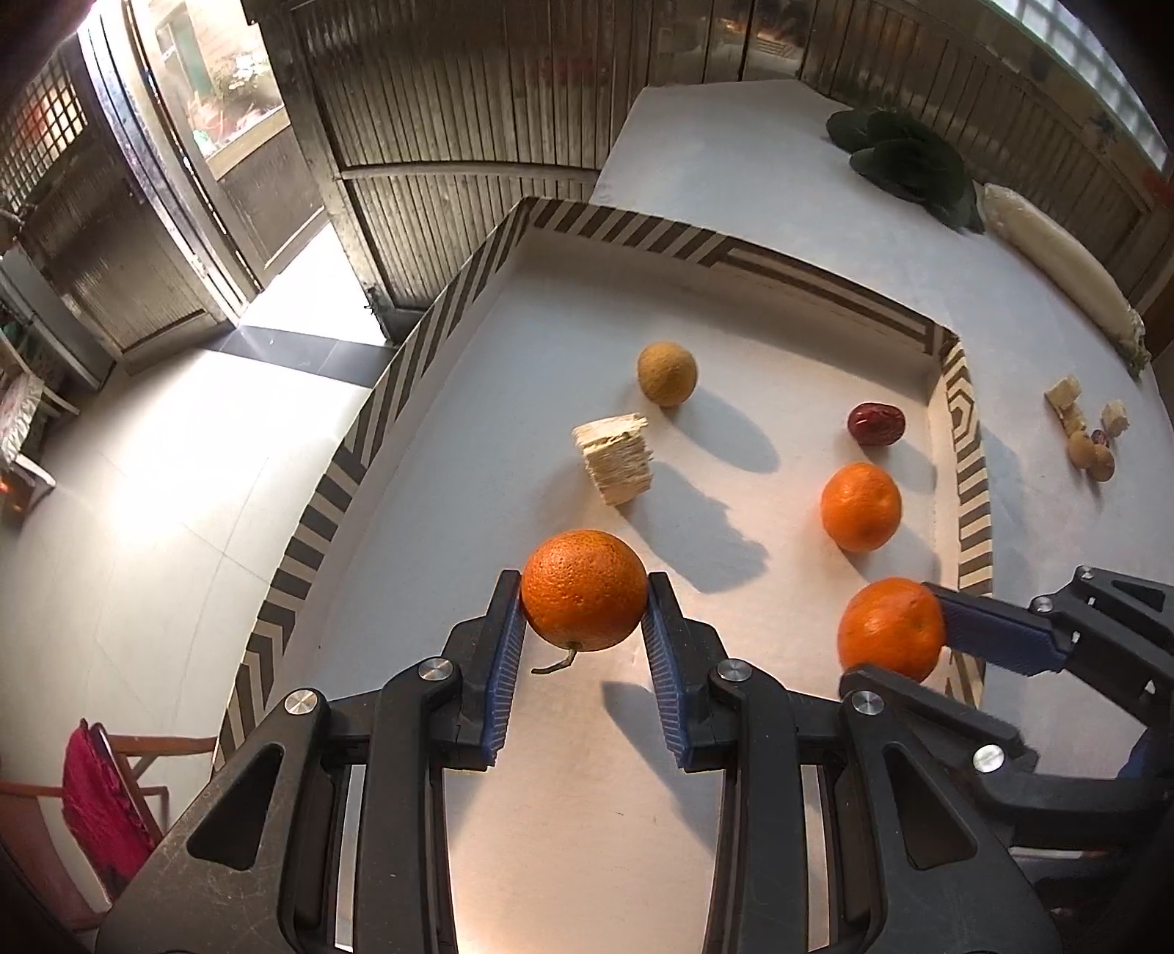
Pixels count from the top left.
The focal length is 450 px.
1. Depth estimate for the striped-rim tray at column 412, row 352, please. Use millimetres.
148 mm.
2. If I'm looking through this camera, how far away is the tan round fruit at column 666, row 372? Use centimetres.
15.6 cm.
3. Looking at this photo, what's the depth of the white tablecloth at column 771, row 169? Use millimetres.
267 mm.
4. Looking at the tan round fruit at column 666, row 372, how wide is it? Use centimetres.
2.4 cm.
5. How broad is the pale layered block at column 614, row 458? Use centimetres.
2.1 cm.
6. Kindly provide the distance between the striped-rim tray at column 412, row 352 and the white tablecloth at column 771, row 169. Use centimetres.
30.8 cm.
